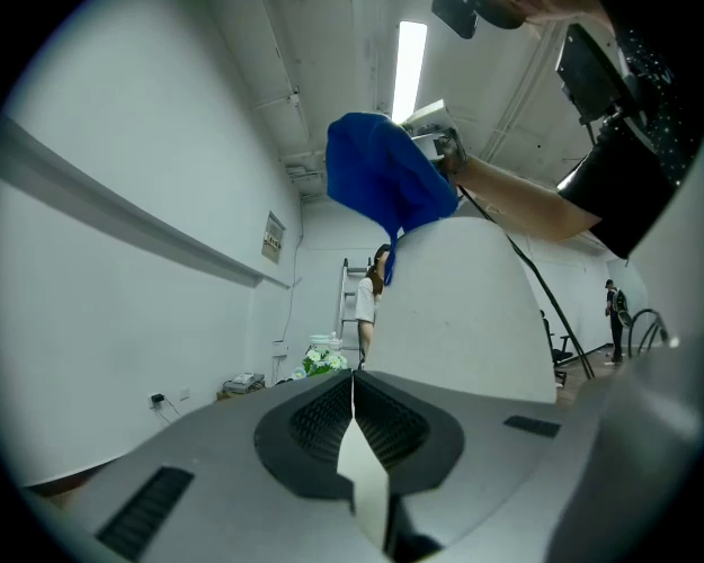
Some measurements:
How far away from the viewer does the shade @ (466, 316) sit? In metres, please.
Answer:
About 0.104 m
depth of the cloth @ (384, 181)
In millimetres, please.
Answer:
About 134 mm
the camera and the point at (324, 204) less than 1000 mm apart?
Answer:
No
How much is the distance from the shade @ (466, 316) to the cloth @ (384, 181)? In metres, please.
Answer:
About 0.126 m
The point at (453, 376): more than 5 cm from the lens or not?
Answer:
Yes
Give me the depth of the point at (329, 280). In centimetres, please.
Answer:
About 253.8 cm
